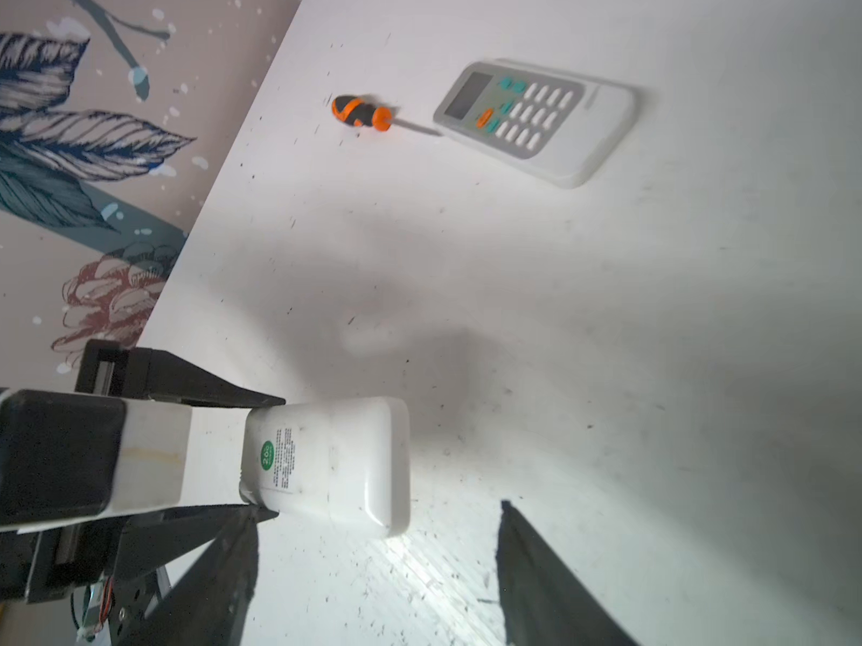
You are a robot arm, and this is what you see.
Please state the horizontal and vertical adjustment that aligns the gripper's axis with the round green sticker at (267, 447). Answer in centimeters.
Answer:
left: 6.1 cm, down: 6.8 cm
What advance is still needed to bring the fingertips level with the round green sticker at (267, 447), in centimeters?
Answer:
about 9.3 cm
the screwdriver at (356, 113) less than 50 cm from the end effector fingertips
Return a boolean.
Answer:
true
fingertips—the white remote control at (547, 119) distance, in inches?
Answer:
about 8.9 in
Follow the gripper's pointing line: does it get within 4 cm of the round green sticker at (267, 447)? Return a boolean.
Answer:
false
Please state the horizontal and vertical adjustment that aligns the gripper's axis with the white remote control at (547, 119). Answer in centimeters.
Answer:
right: 10.4 cm, up: 8.9 cm
